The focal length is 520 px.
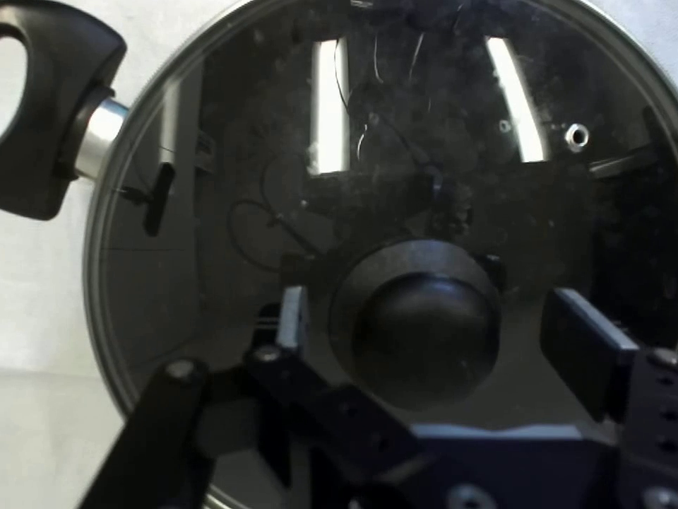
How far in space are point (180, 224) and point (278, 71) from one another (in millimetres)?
67

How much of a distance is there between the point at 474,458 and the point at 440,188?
0.359 ft

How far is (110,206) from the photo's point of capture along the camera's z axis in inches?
7.63

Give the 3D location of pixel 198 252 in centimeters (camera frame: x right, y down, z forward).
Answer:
(-5.4, -0.1, 19.7)

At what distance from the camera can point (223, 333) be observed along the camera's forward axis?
202mm

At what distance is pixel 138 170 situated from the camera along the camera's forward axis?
0.190 metres

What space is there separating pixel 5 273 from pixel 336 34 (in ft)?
0.842

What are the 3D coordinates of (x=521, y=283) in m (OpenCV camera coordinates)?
(0.066, 0.011, 0.188)

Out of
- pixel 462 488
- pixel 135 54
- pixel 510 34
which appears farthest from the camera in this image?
pixel 135 54

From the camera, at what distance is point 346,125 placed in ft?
0.586

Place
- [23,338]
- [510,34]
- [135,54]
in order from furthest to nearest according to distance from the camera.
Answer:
1. [23,338]
2. [135,54]
3. [510,34]

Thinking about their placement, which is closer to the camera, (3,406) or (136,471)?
(136,471)

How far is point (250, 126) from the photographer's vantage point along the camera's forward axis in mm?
182

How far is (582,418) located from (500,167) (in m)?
0.106

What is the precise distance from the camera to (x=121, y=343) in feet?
0.670

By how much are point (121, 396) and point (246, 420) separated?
0.393ft

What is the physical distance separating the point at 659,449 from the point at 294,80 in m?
0.147

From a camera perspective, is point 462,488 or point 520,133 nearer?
point 462,488

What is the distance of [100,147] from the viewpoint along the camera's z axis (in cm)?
19.9

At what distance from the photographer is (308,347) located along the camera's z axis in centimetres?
19.3

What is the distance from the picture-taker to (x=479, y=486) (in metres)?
0.075

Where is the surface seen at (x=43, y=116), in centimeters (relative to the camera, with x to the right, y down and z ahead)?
(-10.9, -5.1, 19.0)
